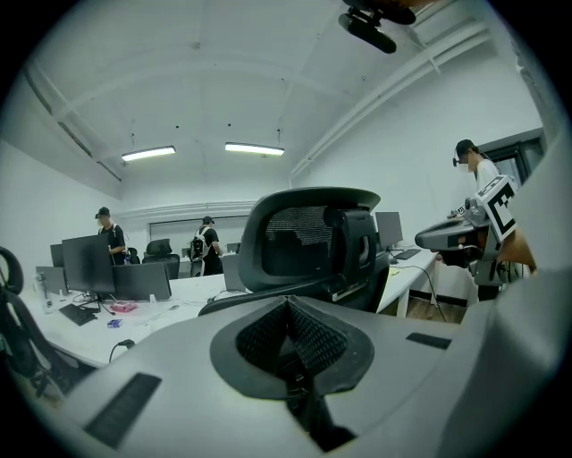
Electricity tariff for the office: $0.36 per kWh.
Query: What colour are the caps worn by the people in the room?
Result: Black
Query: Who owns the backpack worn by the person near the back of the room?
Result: The photo can't show who owns the backpack.
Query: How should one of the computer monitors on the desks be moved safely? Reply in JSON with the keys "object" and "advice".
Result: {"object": "computer monitor", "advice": "Unplug its cables first, then lift it with both hands by the frame or stand without pressing on the screen."}
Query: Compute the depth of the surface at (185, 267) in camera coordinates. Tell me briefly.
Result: Close to 2.64 metres.
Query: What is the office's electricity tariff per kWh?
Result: The office's electricity tariff is $0.36 per kWh.
